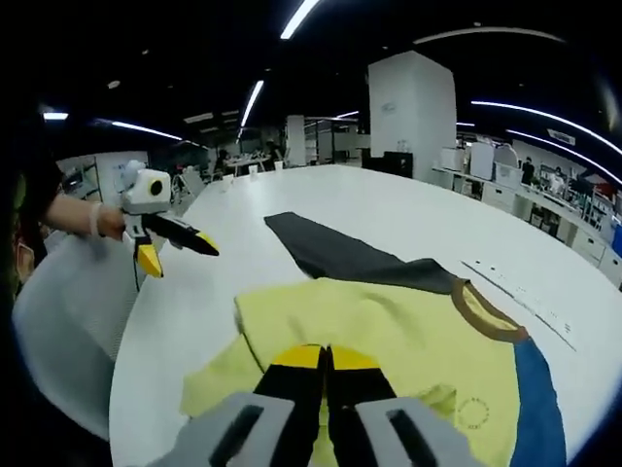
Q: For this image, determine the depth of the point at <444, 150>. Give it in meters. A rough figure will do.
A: 1.94 meters
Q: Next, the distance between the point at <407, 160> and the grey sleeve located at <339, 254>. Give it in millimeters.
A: 2462 millimeters
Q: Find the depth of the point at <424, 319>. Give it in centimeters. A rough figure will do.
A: 20 centimeters
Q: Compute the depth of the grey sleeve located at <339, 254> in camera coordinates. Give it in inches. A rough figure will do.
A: 13 inches
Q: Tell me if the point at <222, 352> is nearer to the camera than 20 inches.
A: Yep
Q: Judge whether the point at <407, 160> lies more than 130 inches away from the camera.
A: Nope
